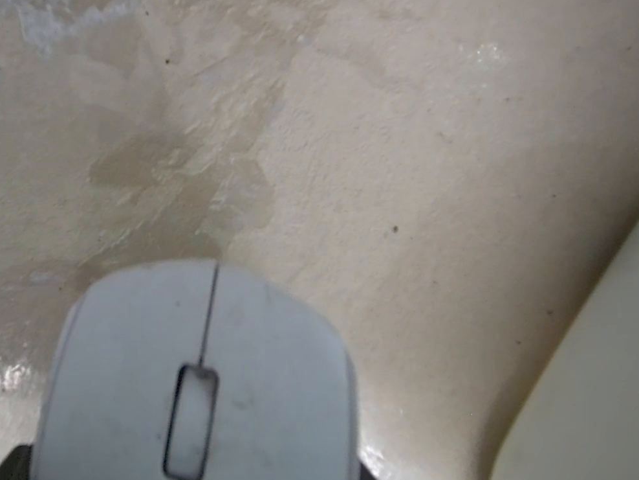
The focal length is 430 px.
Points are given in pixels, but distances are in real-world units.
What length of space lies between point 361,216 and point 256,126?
3.6 centimetres

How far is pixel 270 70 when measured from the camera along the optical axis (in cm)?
10.7

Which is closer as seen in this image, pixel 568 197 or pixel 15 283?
pixel 15 283

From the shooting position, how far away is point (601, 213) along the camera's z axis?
0.148m

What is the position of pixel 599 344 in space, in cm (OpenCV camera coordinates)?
(6.4, 2.3, 13.4)

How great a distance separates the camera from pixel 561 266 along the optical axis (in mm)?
148

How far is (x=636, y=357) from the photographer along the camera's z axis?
125 millimetres

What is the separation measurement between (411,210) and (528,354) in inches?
2.16

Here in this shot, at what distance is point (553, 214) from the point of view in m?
0.143

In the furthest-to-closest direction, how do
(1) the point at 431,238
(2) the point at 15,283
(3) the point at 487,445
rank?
1. (3) the point at 487,445
2. (1) the point at 431,238
3. (2) the point at 15,283

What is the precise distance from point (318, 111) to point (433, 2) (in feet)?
0.122

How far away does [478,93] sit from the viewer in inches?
5.04

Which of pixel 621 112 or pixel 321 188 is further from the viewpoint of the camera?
pixel 621 112

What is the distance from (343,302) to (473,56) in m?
0.068

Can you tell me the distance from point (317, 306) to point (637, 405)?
0.221 feet

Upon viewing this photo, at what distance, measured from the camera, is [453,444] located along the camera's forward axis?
14.8 centimetres

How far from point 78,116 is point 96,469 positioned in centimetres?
7.2

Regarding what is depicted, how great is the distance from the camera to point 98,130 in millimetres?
94

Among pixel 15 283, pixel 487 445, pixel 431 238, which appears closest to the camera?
pixel 15 283

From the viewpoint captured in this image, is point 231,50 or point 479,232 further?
point 479,232

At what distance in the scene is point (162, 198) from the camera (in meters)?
0.103

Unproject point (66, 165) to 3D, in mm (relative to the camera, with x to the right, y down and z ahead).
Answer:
(-61, -17, 93)

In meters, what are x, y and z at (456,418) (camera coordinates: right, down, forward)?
(0.036, 0.048, 0.146)
